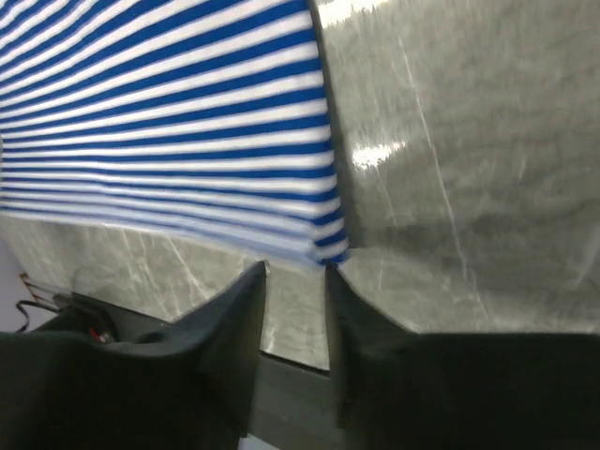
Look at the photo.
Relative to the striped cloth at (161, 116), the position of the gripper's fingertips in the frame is lower.
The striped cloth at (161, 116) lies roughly 12 cm from the fingertips.
